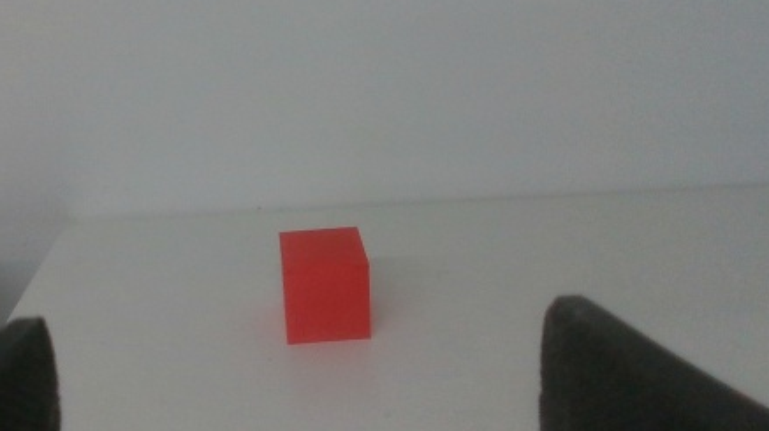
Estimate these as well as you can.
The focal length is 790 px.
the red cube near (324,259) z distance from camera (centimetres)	46.9
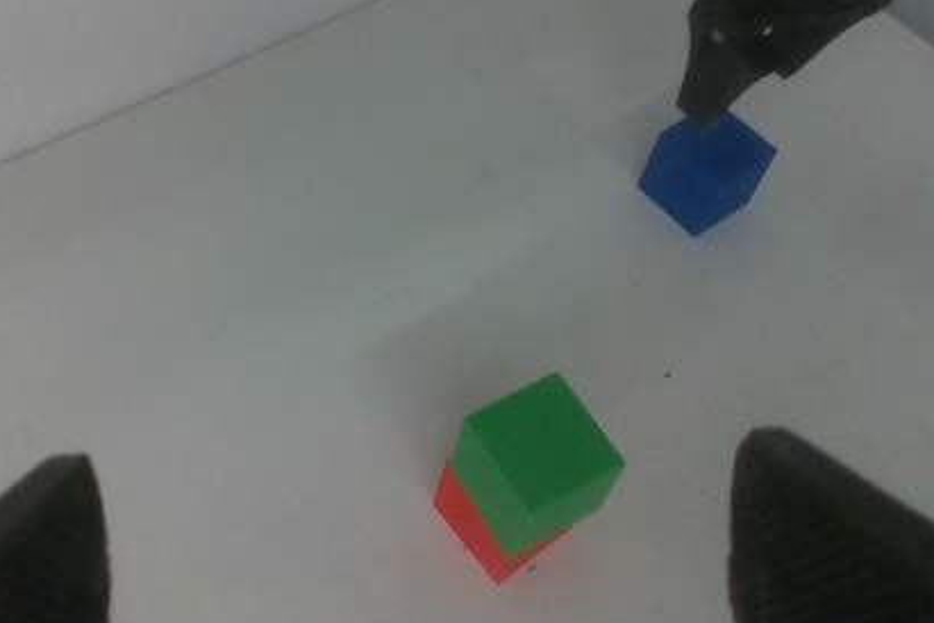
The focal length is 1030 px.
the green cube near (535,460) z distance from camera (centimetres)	42.4
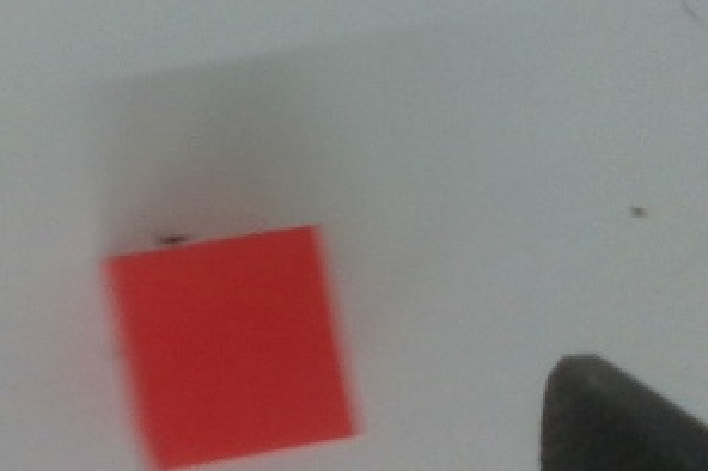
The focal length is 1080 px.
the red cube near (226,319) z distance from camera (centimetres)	24.6
